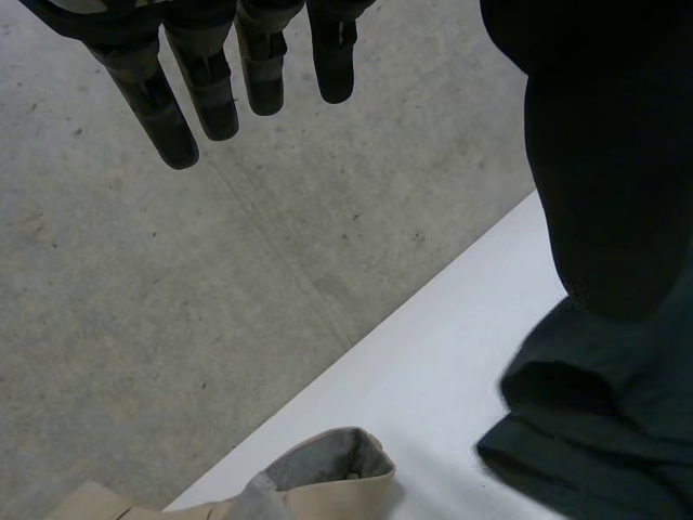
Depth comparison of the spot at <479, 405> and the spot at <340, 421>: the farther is the spot at <340, 421>.
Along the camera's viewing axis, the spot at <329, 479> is 31 cm out.
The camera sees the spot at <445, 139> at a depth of 78 cm.
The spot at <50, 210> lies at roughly 56 cm from the camera.
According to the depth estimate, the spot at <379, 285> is 72 cm from the camera.
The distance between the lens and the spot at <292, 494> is 29 cm.
